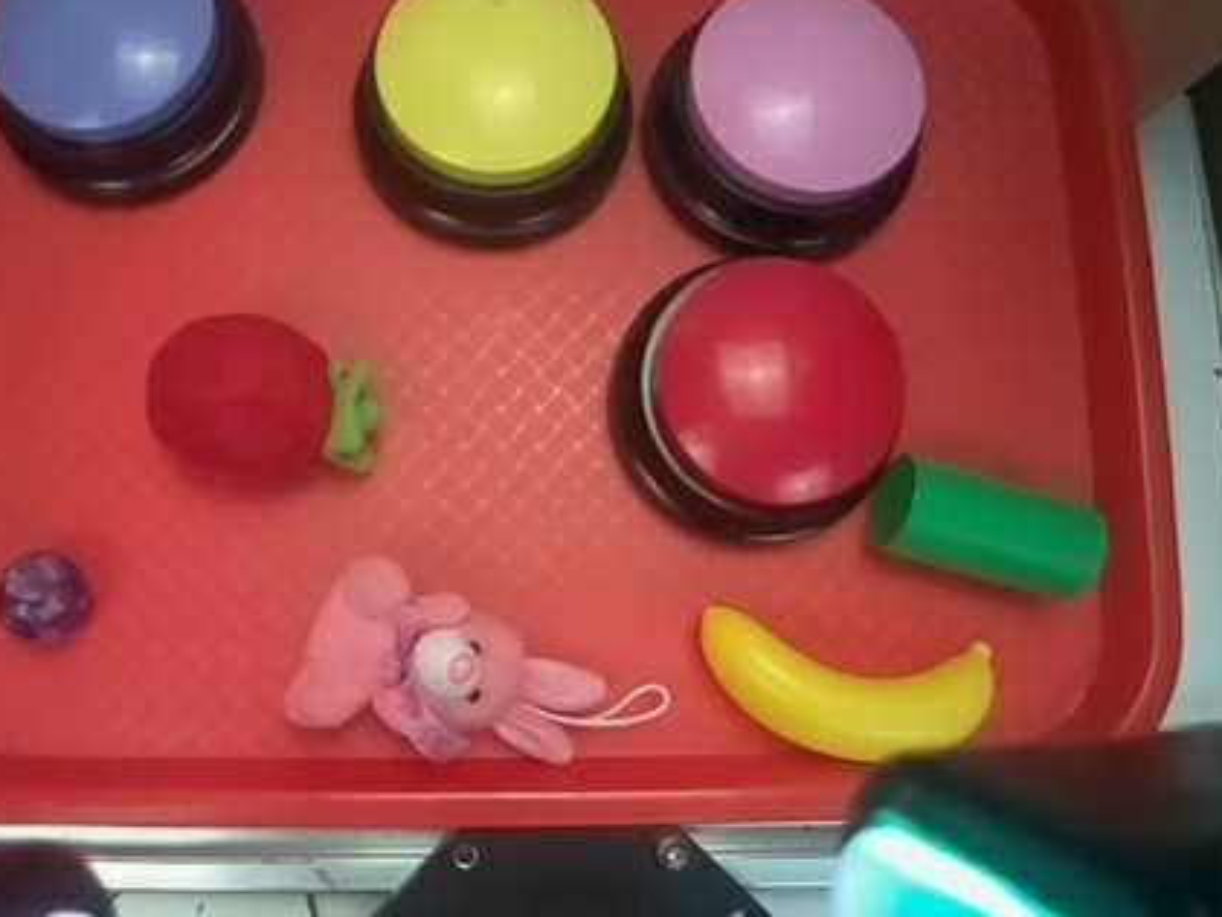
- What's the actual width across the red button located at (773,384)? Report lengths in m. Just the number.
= 0.070
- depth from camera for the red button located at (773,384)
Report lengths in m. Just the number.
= 0.254
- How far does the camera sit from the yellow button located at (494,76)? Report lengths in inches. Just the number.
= 10.5
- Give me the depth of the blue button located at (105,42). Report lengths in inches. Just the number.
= 10.5
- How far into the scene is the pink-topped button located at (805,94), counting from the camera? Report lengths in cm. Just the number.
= 26.6
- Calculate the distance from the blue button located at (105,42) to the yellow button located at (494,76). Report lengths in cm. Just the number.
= 11.2
